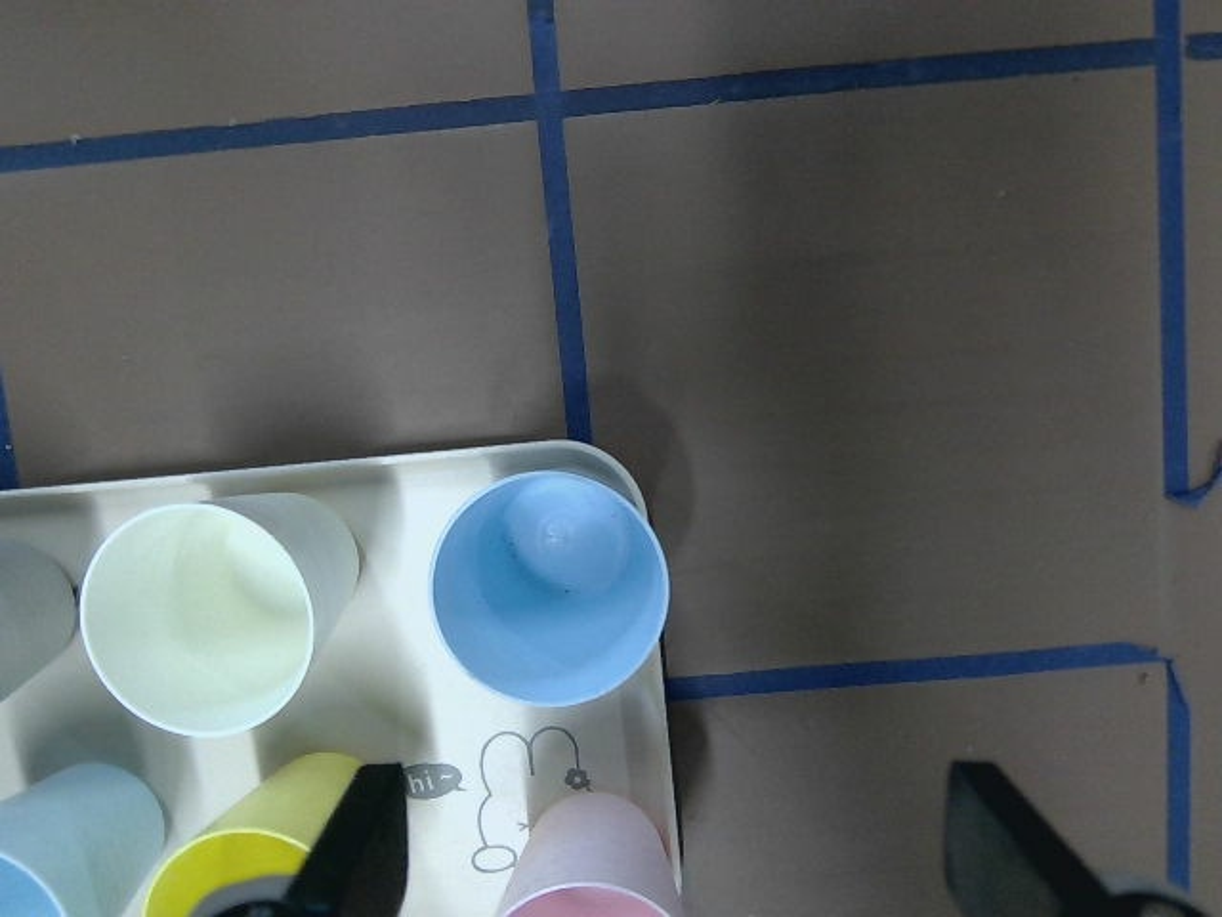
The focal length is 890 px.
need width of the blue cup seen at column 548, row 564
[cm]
7.7
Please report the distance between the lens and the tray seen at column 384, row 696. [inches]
14.7
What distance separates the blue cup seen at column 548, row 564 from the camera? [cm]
36.6
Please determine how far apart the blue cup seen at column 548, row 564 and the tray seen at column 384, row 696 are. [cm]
9.0
